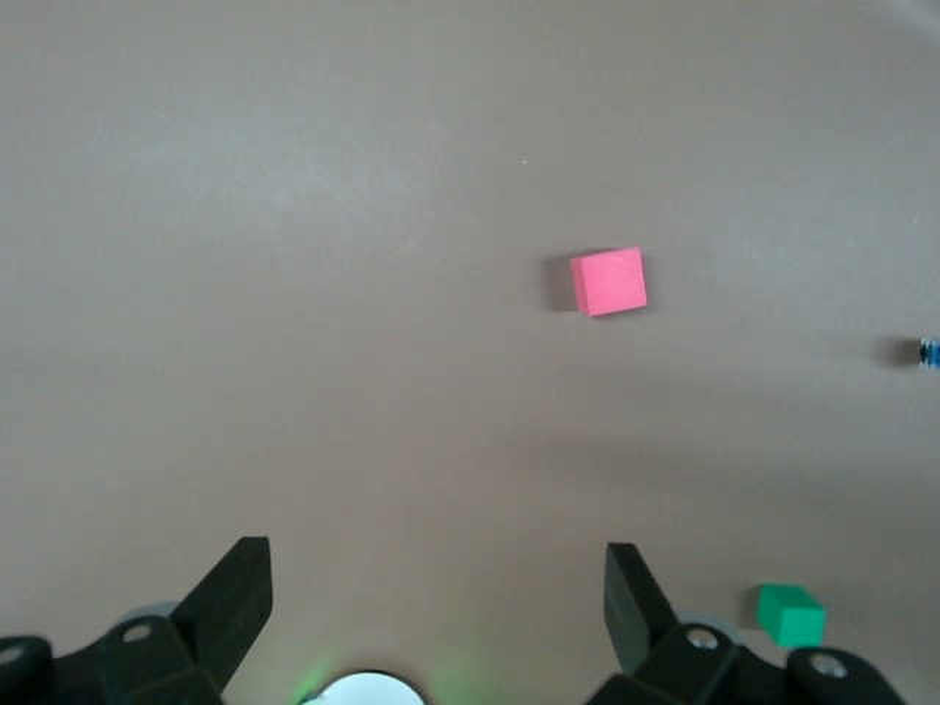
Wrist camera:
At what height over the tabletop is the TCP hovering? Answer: 48.1 cm
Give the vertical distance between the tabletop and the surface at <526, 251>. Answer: 0.0 cm
